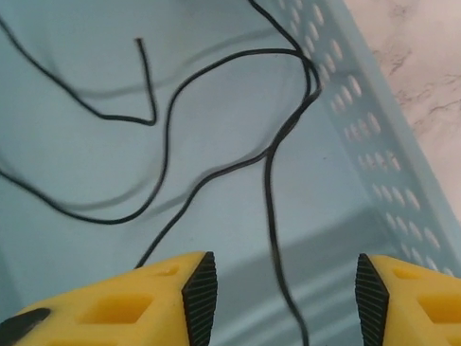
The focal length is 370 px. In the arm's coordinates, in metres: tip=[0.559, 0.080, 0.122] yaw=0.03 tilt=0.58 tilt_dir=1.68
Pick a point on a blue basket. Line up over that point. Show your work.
Blue basket: pixel (357, 191)
Spot straight below the gripper: (297, 221)
Offset right in the picture ≈ 0.031 m
Offset up in the picture ≈ 0.016 m
Picture right, in the arm's axes = (cos(yaw), sin(yaw)) = (cos(0.03), sin(0.03)) = (1.000, 0.030)
Picture up, in the arm's axes = (-sin(yaw), cos(yaw)) = (-0.030, 1.000)
Move = offset right × picture right + offset up × picture up = 0.031 × (1.000, 0.030) + 0.016 × (-0.030, 1.000) = (0.031, 0.017) m
New position = tip + move = (0.559, 0.080) + (0.031, 0.017) = (0.590, 0.097) m
Distance to move = √(0.031² + 0.017²) = 0.035 m
Lined up already (within 0.02 m)? 0.035 ≥ 0.02, so no
